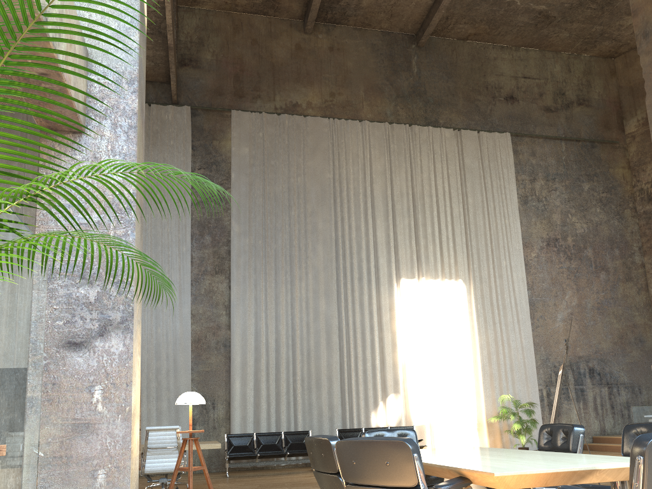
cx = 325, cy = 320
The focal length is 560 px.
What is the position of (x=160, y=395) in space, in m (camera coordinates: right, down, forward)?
(-3.62, 1.64, 12.23)

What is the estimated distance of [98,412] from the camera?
4.07 meters

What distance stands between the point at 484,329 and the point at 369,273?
331 cm

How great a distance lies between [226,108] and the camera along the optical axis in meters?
14.0

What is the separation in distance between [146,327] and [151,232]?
220 cm

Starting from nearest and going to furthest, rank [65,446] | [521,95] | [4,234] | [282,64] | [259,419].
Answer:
[65,446] < [259,419] < [282,64] < [521,95] < [4,234]

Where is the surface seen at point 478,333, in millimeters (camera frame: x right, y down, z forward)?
(3846, 348, 14114)

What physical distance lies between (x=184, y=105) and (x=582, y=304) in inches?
457

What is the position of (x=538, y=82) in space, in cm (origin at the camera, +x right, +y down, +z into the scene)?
(621, -694, 1633)

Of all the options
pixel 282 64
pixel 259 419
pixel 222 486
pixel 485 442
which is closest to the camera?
pixel 222 486

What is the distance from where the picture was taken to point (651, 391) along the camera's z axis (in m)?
15.2

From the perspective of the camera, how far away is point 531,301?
14.9m

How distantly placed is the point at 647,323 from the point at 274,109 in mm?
11725

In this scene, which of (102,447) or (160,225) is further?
(160,225)

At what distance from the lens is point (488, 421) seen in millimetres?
13871

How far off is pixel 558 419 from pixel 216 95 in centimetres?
1199

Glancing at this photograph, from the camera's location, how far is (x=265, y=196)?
1359 cm

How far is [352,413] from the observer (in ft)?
42.9

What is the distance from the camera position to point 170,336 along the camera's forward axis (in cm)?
1252

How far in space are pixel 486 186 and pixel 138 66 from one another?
12014mm

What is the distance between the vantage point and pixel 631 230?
16080mm

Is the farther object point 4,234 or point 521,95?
point 4,234

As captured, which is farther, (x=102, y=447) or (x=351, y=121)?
(x=351, y=121)
